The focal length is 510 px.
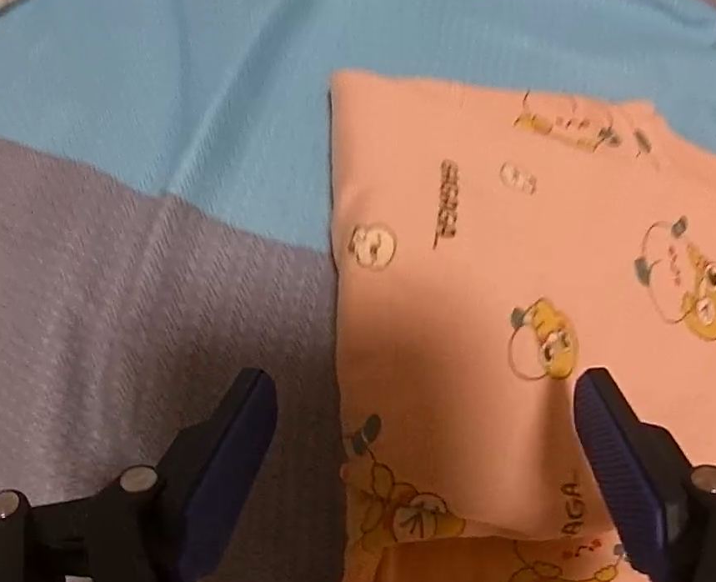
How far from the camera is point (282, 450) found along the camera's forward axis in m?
0.131

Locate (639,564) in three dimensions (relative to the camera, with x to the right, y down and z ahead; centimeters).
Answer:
(4.5, 4.8, 6.8)

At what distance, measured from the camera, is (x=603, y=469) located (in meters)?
0.090

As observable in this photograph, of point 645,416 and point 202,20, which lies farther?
point 202,20

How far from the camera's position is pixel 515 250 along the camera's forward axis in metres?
0.142

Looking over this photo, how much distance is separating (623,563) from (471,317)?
0.090 m

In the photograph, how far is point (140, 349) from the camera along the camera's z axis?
133 millimetres

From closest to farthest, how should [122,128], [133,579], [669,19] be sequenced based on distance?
1. [133,579]
2. [122,128]
3. [669,19]

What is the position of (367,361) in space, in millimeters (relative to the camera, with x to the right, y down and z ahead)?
(2, 17, 120)

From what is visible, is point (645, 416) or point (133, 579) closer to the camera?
point (133, 579)

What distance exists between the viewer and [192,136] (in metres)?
0.156

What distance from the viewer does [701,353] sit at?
0.146m

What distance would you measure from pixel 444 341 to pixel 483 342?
11 mm

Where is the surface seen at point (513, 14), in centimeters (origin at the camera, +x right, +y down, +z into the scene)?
(6.9, -12.6, 20.2)

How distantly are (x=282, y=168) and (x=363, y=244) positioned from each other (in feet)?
0.149

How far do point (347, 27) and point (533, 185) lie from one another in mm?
98

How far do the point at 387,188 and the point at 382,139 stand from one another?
0.061ft

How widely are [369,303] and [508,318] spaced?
0.038 meters

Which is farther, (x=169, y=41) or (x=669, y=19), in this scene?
(x=669, y=19)

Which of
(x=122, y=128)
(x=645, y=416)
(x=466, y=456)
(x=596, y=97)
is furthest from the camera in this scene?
(x=596, y=97)

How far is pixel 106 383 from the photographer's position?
0.129 m

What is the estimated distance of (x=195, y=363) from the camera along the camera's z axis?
135 mm

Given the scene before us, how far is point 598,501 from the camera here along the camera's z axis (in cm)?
11.7
